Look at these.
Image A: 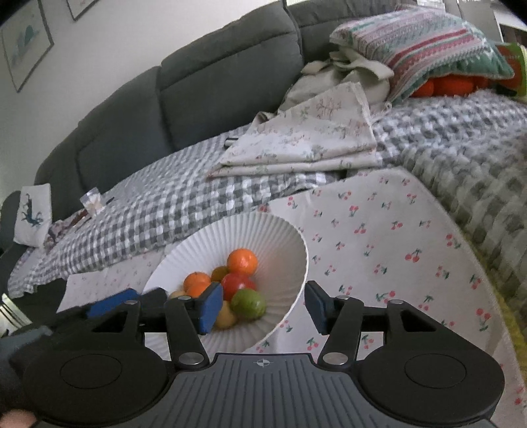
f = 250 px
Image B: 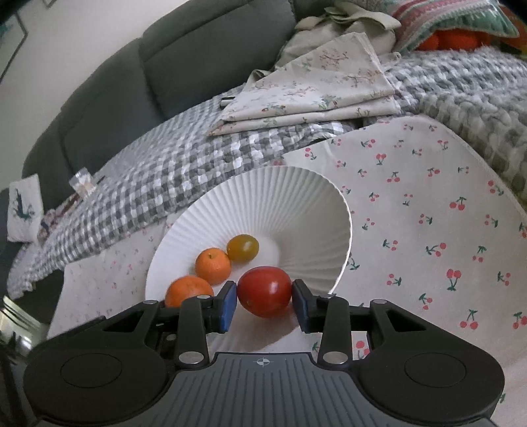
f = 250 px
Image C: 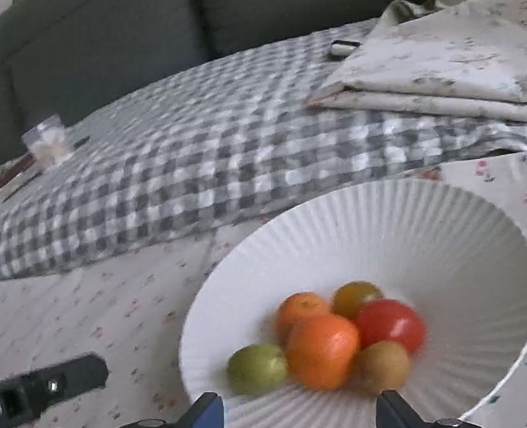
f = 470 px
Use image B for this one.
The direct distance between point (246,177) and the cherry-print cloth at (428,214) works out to eight inches.
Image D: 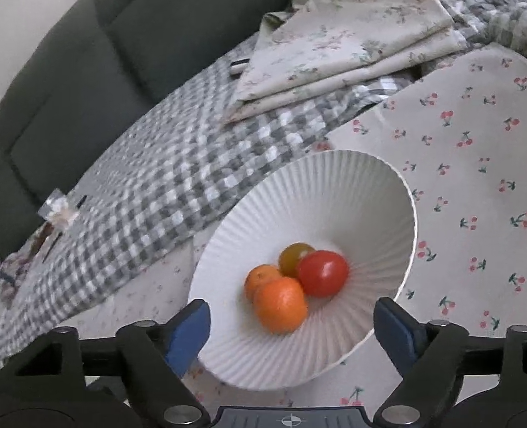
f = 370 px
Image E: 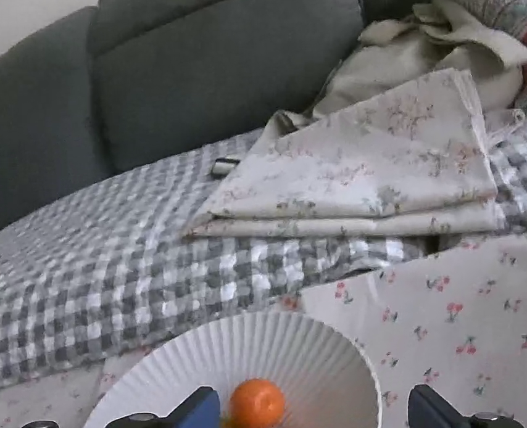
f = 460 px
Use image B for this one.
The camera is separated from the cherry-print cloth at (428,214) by seven inches.
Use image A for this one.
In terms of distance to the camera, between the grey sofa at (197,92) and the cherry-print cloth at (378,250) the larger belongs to the grey sofa.
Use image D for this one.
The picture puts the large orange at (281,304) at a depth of ten inches.
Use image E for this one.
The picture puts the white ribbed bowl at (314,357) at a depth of twelve inches.
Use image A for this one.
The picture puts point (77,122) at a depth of forty-one inches.
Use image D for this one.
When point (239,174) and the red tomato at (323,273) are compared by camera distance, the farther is point (239,174).
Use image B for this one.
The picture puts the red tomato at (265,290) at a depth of five inches.
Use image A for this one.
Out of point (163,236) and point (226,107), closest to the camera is point (163,236).
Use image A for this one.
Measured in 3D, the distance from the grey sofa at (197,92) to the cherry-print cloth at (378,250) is thirty-three inches.
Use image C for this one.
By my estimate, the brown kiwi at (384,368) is eight inches from the camera.
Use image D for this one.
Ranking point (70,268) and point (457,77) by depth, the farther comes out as point (70,268).
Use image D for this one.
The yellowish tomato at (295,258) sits twelve inches from the camera.
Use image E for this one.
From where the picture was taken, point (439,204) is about fifteen inches away.
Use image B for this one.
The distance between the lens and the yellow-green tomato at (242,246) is nine inches.
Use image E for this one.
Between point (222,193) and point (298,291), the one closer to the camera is point (298,291).
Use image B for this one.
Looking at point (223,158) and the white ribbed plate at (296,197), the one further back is point (223,158).
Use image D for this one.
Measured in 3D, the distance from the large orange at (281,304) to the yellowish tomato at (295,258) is two inches.
